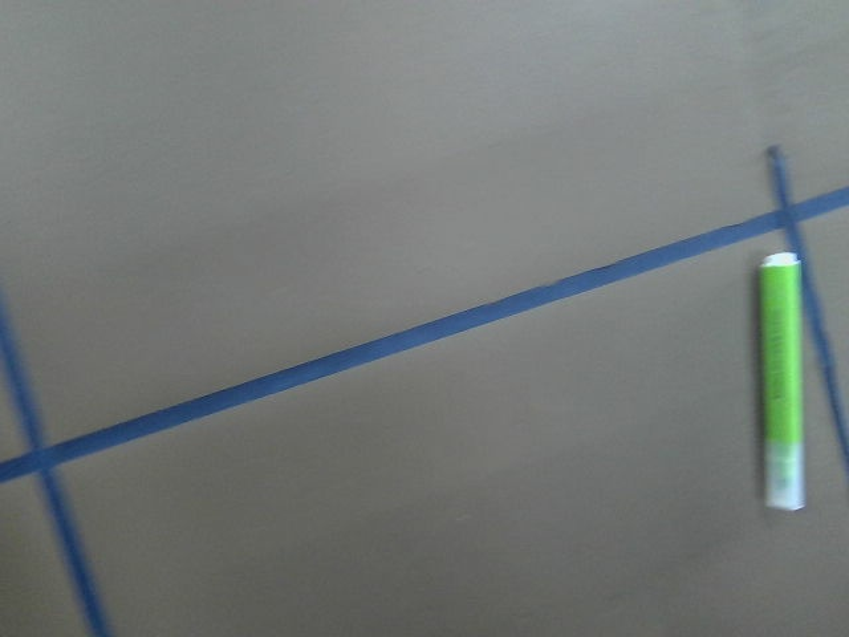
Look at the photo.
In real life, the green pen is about 14.0 cm long.
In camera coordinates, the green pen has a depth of 33.2 cm.
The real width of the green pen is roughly 2.2 cm.
